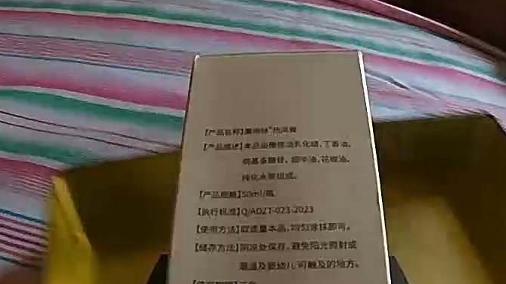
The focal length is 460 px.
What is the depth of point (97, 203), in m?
0.23
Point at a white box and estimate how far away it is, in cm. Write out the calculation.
Position in the image: (280, 278)
Edge pixels: (173, 231), (383, 228)
Size in the image = √((383 - 173)² + (231 - 228)²) = 210 px
Real size ≈ 4.8 cm
Distance from the camera = focal length · real size / size in the image = 460 · 4.8 / 210 = 10.5 cm
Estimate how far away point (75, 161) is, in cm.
28.2
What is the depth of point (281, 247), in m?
0.10
